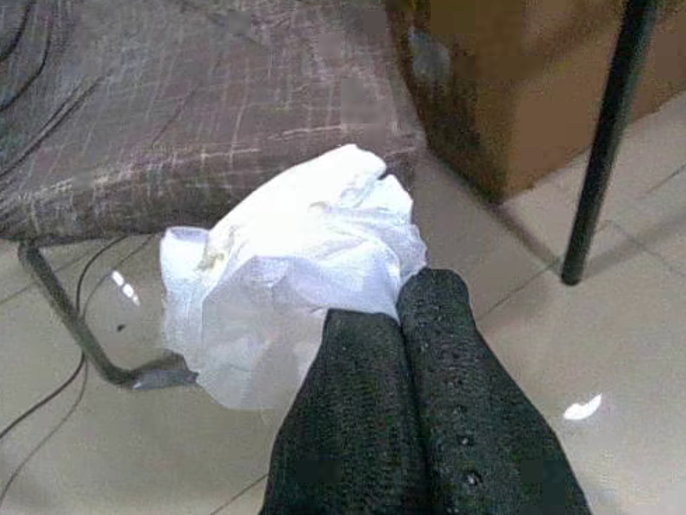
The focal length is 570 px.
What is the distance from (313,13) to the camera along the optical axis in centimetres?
57.7

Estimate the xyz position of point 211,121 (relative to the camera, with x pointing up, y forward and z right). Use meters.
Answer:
(0.120, 0.508, -0.116)

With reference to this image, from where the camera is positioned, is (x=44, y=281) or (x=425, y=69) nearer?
(x=44, y=281)

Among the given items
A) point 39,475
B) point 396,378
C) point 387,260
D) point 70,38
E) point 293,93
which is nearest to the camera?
point 396,378

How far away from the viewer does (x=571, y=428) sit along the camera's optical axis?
702 millimetres

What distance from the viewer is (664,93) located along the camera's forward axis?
936 mm

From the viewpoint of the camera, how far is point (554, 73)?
0.728 m

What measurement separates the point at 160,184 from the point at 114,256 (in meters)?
0.537

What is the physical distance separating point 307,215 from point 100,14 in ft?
2.188

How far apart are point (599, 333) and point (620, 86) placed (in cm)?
35.0

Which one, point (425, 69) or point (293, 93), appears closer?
point (293, 93)

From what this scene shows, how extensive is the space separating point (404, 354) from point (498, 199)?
33.78 inches

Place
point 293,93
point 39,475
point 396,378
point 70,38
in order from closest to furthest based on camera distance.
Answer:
point 396,378 < point 293,93 < point 70,38 < point 39,475

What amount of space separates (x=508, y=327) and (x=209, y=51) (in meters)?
0.519

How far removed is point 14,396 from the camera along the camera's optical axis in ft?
2.760

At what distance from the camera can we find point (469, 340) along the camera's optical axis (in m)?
0.075

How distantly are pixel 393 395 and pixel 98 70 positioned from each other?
615 mm

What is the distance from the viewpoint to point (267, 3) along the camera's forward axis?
1.976ft

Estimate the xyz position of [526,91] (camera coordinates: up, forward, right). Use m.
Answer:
(0.208, 0.722, 0.232)

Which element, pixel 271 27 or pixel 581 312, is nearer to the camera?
pixel 271 27

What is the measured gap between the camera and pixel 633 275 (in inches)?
31.65

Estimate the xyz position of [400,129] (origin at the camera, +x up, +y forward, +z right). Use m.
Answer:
(0.106, 0.481, 0.049)

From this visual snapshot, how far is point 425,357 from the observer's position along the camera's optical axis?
0.073 metres
